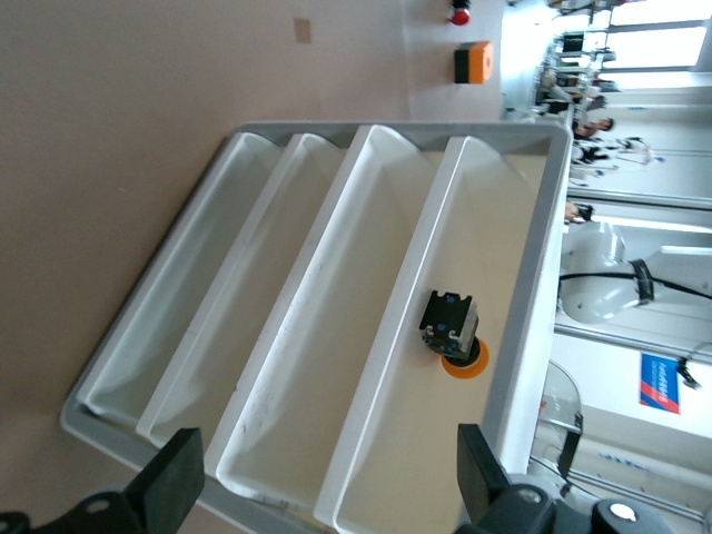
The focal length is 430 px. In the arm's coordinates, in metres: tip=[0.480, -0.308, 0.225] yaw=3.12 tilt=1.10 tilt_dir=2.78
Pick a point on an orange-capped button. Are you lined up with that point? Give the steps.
Orange-capped button: at (451, 332)
Where the gripper would land if lowered straight down: (19, 310)
Gap right in the image: about 0.132 m
Gap up in the image: about -0.022 m
Image right, in the arm's axes = (cos(yaw), sin(yaw)) = (cos(3.12), sin(3.12)) = (-1.000, 0.022)
Image up, in the arm's axes = (-sin(yaw), cos(yaw)) = (-0.022, -1.000)
Move = gap right * image right + gap up * image up = 0.132 * (-1.000, 0.022) + (-0.022) * (-0.022, -1.000) = (-0.132, 0.025) m
New position = tip + move = (0.480, -0.308) + (-0.132, 0.025) = (0.348, -0.283) m
Length of the move = sqrt((-0.132)^2 + 0.025^2) = 0.134 m
Lined up (within 0.02 m)? 0.134 >= 0.02, so no
